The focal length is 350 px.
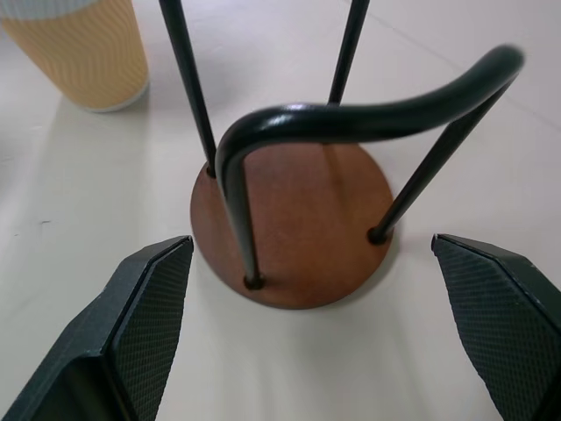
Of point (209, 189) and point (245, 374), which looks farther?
point (209, 189)

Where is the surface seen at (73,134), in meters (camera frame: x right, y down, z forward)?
(-0.123, -0.045, 0.208)

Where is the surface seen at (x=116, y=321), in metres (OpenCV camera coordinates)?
(-0.028, 0.020, 0.060)

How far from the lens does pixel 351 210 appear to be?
189 mm

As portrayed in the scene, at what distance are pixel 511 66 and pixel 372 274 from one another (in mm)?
128

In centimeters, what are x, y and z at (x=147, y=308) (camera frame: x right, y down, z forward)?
(-2.6, 2.0, 6.9)

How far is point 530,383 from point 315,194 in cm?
13.8

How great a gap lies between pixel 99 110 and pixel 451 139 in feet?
0.660

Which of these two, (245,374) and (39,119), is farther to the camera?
(39,119)

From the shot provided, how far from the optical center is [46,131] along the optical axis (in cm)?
20.8

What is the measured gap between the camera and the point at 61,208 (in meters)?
0.186

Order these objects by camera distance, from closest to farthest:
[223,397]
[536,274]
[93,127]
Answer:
[536,274] < [223,397] < [93,127]

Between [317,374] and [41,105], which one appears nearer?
[317,374]

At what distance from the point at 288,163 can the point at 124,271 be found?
0.138m

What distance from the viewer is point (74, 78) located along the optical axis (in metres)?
0.190

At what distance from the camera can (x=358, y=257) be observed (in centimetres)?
17.6

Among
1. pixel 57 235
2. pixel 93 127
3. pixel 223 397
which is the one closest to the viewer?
pixel 223 397

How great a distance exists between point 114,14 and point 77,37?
2.1cm

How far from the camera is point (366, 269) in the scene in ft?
0.569

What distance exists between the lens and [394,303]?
17.1 cm

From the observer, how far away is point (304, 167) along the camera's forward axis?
19.9 centimetres

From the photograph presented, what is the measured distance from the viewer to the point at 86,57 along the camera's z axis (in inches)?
7.07

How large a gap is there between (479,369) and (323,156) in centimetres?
14.3
